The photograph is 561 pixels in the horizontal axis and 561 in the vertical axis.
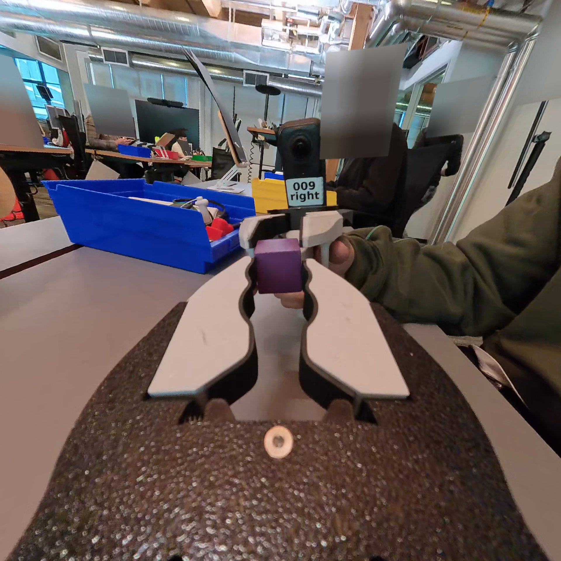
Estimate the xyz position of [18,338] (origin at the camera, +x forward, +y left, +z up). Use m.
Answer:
(0.218, 0.243, -0.054)

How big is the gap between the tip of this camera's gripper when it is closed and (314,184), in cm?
14.8

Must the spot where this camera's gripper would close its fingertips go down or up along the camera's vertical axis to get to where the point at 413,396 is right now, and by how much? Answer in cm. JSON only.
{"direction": "down", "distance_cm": 4.1}

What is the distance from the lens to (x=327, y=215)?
0.160 metres

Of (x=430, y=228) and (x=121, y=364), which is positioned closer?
(x=121, y=364)

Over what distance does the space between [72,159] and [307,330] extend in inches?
182.38

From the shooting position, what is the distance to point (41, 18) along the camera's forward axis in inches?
175.34

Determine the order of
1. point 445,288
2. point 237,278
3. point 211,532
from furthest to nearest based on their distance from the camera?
point 445,288 > point 237,278 > point 211,532

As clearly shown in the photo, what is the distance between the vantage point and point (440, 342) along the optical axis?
0.295 meters

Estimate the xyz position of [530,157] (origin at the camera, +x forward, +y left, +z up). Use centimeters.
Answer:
(80.8, -85.8, 42.1)

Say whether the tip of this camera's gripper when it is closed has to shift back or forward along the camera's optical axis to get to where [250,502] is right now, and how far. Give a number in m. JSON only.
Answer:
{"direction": "back", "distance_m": 0.102}

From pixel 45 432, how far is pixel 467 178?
172.14 inches

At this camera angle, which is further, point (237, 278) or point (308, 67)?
point (308, 67)

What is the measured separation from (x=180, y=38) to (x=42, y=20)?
2.577m

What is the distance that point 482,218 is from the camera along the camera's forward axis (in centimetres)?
303.0

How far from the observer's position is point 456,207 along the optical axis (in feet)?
10.943

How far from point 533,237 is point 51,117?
5.454 metres

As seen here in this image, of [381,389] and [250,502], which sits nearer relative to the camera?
[250,502]

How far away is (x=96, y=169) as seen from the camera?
2751 millimetres

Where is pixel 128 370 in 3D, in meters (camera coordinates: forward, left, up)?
(0.067, 0.043, -0.026)

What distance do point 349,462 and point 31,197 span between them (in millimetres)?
2605

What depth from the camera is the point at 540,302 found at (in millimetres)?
256

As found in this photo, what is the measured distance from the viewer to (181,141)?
419.2cm

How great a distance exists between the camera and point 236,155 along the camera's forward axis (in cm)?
108.8

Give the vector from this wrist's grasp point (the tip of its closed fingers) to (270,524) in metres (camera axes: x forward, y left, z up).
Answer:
(-0.104, 0.001, -0.051)

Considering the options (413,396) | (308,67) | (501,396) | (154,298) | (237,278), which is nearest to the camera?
(413,396)

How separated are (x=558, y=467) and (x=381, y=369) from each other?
0.236 meters
